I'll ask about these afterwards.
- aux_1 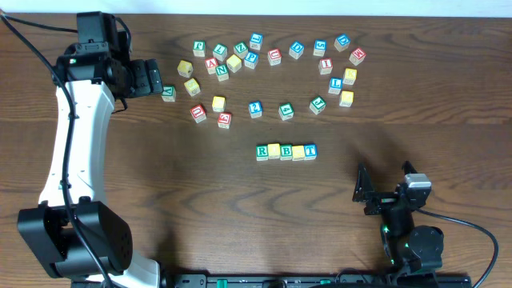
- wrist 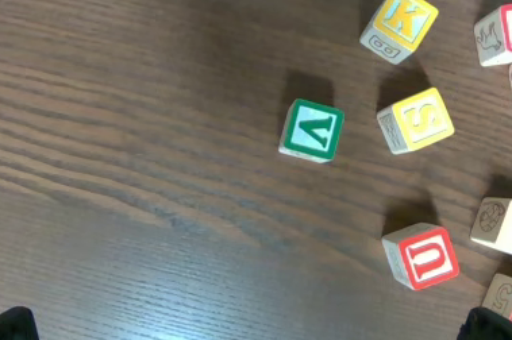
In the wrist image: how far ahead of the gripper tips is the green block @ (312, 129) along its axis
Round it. 17 centimeters.
